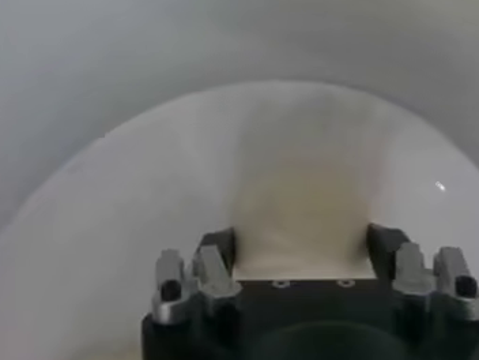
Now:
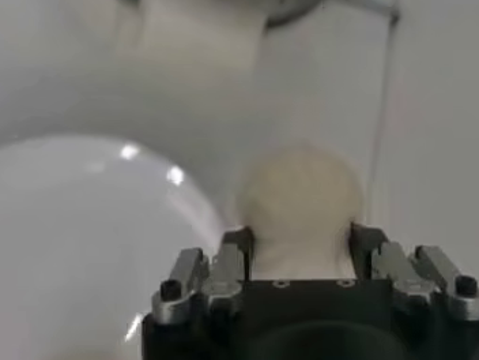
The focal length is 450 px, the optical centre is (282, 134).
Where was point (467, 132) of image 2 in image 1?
out of view
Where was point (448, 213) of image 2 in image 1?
out of view
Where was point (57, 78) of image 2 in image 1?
out of view
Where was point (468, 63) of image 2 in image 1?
out of view
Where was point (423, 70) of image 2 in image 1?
out of view
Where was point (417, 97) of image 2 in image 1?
out of view
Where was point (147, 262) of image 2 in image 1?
hidden
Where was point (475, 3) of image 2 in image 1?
out of view
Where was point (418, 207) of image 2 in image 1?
out of view
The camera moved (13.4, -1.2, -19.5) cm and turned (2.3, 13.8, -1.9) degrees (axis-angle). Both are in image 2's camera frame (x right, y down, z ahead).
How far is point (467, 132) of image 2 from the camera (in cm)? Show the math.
In image 1: out of view, so can't triangulate
Depth by eye: about 60.2 cm
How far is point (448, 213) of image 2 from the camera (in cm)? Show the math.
In image 1: out of view, so can't triangulate
Depth by eye: about 60.3 cm
